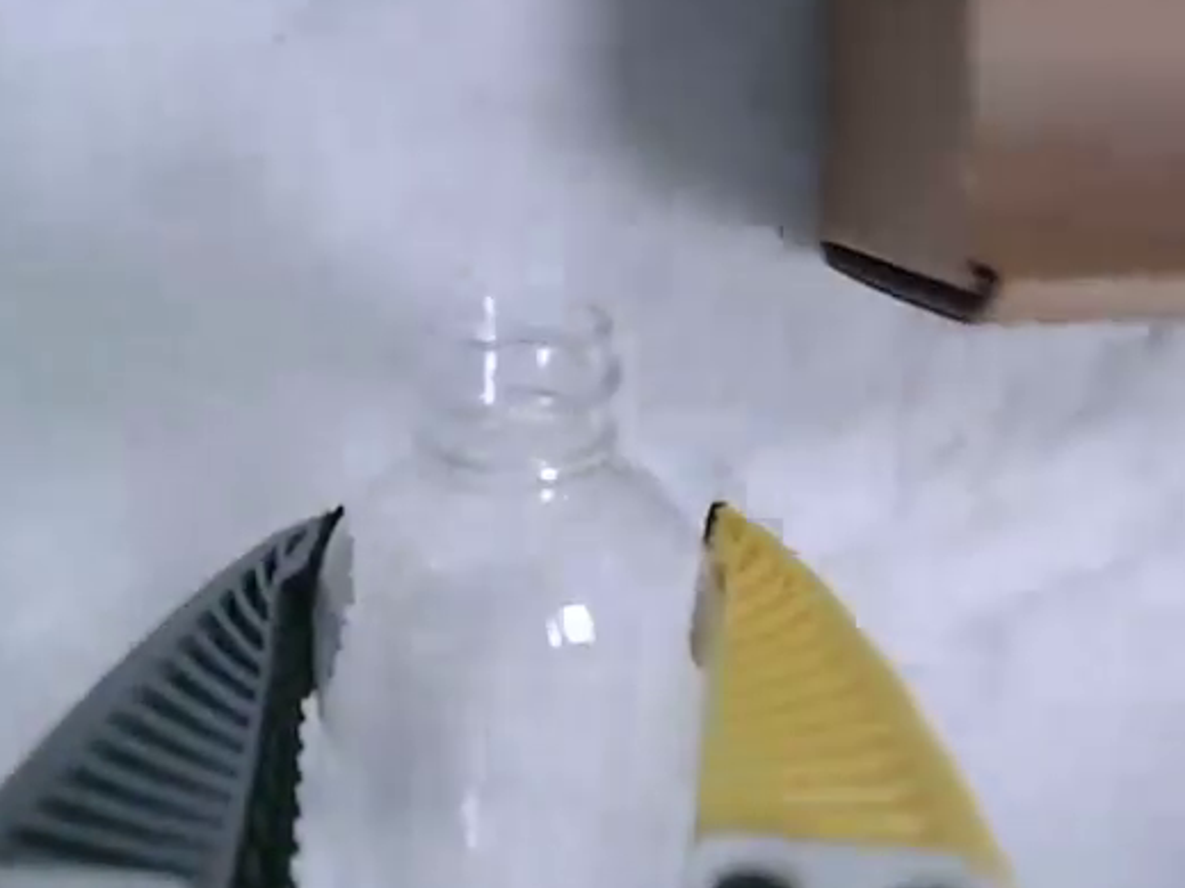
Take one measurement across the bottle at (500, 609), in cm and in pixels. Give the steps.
True size ≈ 3.9 cm
Edges: (325, 609), (692, 609)
Apparent size = 692 − 325 = 367 px
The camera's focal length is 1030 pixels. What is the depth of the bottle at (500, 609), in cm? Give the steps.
Depth = focal length × true size / apparent size = 1030 × 3.9 / 367 = 10.9 cm
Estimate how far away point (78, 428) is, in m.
0.164
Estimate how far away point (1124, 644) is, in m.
0.166
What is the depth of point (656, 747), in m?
0.102
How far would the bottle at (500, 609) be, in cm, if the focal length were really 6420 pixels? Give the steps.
Depth = focal length × true size / apparent size = 6420 × 3.9 / 367 = 68.2 cm
